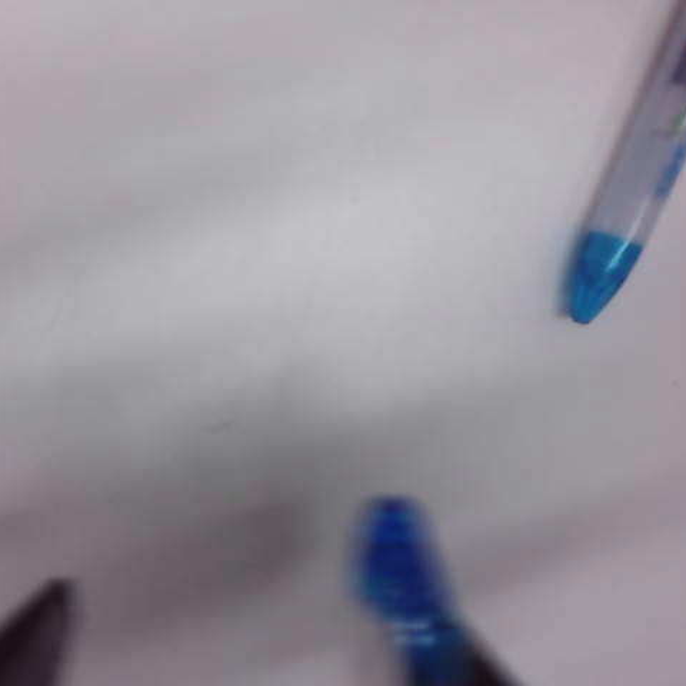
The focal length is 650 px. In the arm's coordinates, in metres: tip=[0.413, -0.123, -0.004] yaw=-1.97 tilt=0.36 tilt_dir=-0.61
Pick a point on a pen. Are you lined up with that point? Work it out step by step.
Pen: pixel (652, 163)
Going straight down, the gripper lands at: (243, 502)
Gap right in the image ≈ 0.075 m
Gap up in the image ≈ 0.069 m
Image right, in the arm's axes = (cos(yaw), sin(yaw)) = (cos(-1.97), sin(-1.97)) = (-0.389, -0.921)
Image up, in the arm's axes = (-sin(yaw), cos(yaw)) = (0.921, -0.389)
Move = gap right × image right + gap up × image up = 0.075 × (-0.389, -0.921) + 0.069 × (0.921, -0.389) = (0.034, -0.096) m
Goal = tip + move = (0.413, -0.123) + (0.034, -0.096) = (0.447, -0.219) m
Length of the move = √(0.034² + (-0.096)²) = 0.102 m
Lined up (within 0.02 m)? 0.102 ≥ 0.02, so no
